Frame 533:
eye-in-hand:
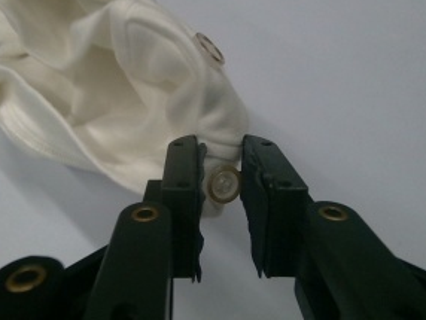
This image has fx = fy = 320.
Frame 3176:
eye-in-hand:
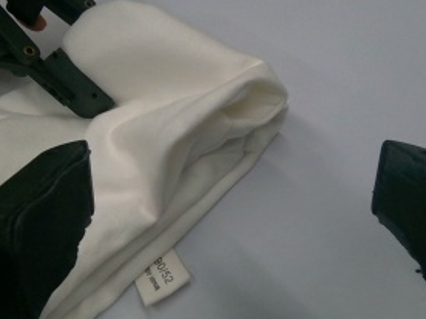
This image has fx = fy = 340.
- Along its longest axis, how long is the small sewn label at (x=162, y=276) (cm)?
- roughly 2.1 cm
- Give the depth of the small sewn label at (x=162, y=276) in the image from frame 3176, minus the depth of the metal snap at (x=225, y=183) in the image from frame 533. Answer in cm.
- 4.3 cm
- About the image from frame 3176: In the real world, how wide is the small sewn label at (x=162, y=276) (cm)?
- roughly 1.5 cm
